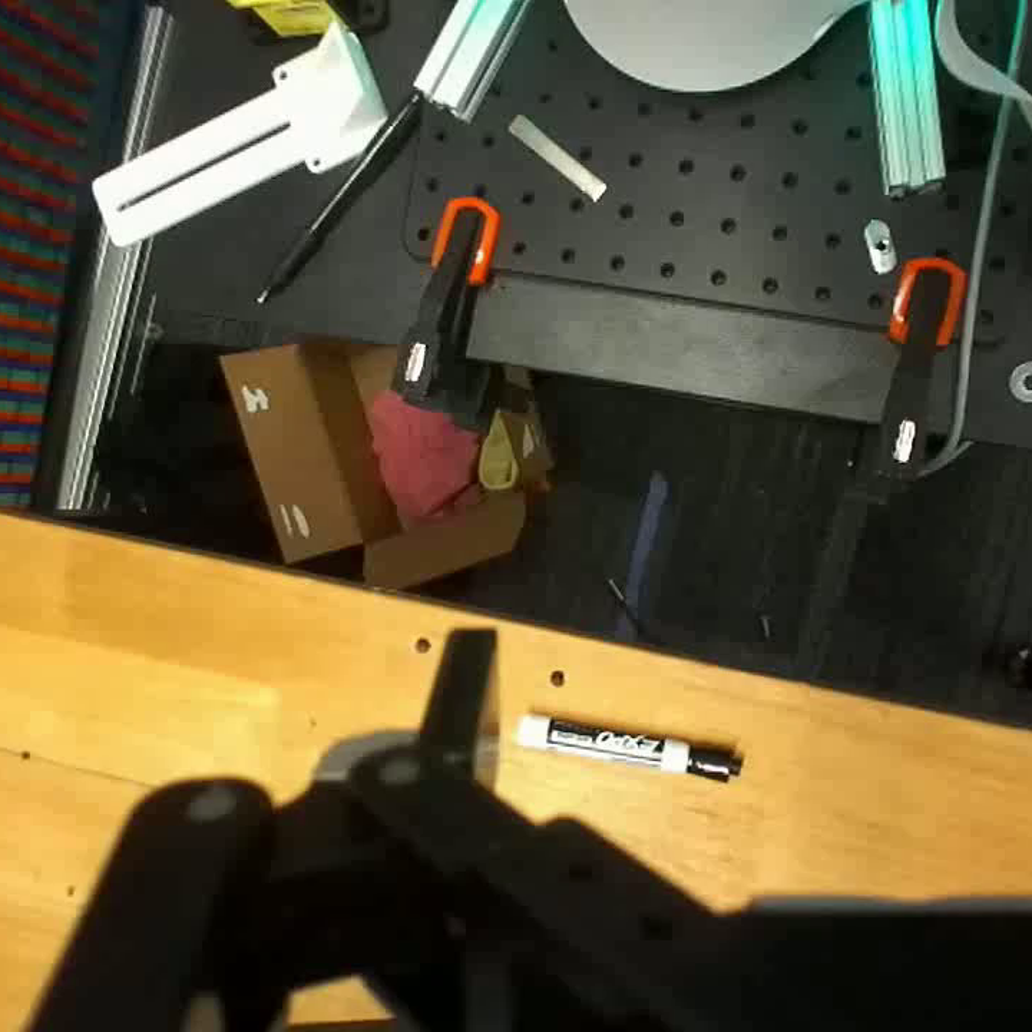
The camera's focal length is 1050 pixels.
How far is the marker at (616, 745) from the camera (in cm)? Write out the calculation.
Real size ≈ 12.3 cm
Edges: (517, 729), (741, 767)
Size in pixels = √((741 - 517)² + (767 - 729)²) = 227 px
Distance from the camera = focal length · real size / size in pixels = 1050 · 12.3 / 227 = 56.9 cm
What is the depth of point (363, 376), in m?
1.59
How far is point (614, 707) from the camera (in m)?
0.58
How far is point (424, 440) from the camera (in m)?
1.57
